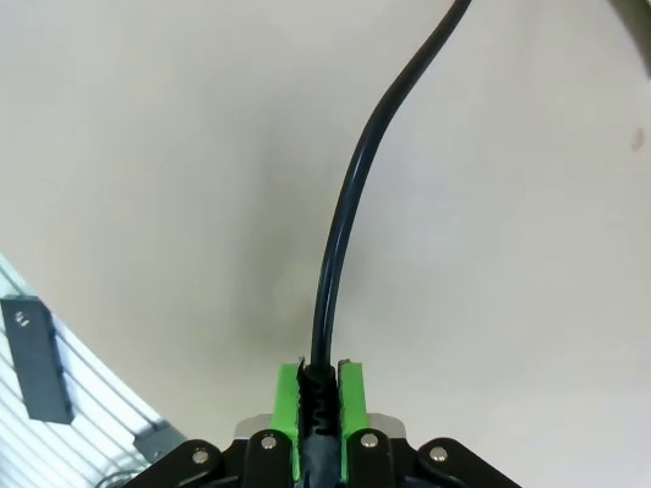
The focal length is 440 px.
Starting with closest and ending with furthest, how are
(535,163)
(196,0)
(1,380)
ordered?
1. (196,0)
2. (535,163)
3. (1,380)

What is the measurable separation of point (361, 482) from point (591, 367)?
0.27 m

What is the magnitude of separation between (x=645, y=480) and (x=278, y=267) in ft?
1.36

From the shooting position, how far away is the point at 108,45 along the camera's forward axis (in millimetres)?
208

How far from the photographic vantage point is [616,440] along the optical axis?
0.29 meters

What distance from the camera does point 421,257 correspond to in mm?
245

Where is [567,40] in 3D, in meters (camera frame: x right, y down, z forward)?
(0.144, -0.123, 0.218)

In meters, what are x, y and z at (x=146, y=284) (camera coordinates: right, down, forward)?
(-0.103, 0.022, 0.240)

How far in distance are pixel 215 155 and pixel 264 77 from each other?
0.05 metres

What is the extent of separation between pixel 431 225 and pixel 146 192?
0.16 meters

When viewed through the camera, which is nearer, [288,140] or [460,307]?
[288,140]

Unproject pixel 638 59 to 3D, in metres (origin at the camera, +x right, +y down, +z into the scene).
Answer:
(0.205, -0.124, 0.220)

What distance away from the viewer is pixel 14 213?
0.737 feet

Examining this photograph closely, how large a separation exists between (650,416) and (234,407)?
0.35 metres

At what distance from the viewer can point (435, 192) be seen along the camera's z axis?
0.24 metres

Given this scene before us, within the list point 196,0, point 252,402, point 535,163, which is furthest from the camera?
point 252,402

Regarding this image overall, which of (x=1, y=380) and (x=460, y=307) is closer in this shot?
(x=460, y=307)

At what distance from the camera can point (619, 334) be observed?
0.27 m

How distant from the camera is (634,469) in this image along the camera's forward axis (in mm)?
304

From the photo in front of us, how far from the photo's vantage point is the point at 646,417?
0.949 feet

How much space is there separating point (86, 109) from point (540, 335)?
309 mm

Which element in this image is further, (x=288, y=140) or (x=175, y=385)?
(x=175, y=385)

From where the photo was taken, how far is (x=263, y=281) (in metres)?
0.24
